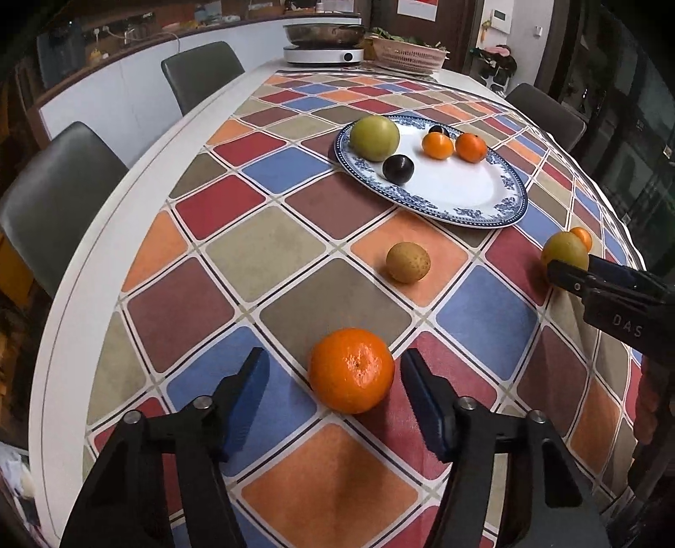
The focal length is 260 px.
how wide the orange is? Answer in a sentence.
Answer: For the orange, the width is 3.9 cm.
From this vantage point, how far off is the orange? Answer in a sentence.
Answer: Relative to the camera, the orange sits at a depth of 10.5 cm.
